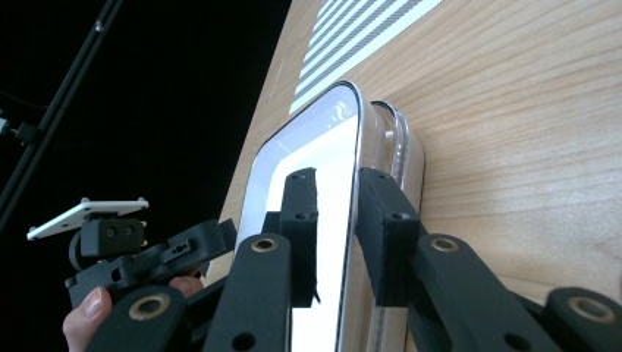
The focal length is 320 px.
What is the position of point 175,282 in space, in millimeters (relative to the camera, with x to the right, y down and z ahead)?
(-102, 81, 240)

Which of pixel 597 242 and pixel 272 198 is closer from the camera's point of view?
pixel 597 242

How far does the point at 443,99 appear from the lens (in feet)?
0.50

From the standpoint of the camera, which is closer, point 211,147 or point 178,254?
point 178,254

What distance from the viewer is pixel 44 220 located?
77.3cm

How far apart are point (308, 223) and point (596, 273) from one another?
7.5cm

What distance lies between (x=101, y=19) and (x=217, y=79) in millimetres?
320

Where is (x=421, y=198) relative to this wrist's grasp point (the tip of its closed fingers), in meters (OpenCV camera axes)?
(0.038, 0.003, 0.023)

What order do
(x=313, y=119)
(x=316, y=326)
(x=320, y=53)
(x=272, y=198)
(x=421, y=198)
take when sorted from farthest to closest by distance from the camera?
(x=320, y=53), (x=272, y=198), (x=313, y=119), (x=316, y=326), (x=421, y=198)

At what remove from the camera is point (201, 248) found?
0.22m

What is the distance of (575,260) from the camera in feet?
0.28

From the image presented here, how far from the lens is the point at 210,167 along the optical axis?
943mm

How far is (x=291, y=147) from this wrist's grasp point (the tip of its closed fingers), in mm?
133

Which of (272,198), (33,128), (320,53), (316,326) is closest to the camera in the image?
(316,326)

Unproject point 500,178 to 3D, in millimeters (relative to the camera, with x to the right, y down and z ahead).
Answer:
(67, 1, 112)

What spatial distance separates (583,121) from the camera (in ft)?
0.31

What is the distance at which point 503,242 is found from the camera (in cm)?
10.4

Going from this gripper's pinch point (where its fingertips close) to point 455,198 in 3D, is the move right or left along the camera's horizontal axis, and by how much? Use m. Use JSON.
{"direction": "right", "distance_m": 0.049}

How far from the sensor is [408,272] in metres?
0.07

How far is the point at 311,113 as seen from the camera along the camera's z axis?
201 mm

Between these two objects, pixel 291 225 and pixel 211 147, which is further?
pixel 211 147

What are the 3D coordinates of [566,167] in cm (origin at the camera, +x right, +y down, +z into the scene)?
(7.7, -0.2, 9.5)

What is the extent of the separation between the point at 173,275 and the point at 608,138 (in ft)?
0.83

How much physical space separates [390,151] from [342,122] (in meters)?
0.07

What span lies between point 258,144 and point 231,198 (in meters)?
0.10

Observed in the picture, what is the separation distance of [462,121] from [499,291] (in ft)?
0.32

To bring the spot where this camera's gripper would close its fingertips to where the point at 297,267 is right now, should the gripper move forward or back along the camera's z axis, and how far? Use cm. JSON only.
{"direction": "back", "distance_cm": 3.7}
